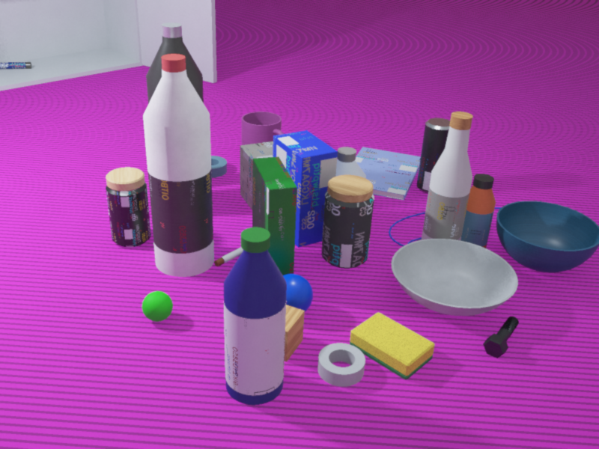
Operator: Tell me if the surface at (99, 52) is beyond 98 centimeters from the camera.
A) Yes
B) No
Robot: A
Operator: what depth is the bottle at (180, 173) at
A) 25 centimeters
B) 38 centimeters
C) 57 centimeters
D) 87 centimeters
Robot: D
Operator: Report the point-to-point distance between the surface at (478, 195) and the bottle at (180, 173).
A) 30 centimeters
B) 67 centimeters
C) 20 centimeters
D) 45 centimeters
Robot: D
